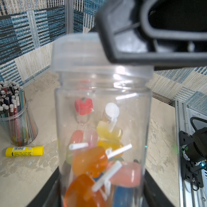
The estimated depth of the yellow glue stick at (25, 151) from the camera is 13.3 inches.
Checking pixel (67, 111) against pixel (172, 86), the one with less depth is pixel (67, 111).
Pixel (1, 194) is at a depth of 11.5 inches.
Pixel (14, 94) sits 10.8 inches from the camera.
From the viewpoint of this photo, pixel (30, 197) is 11.8 inches away.
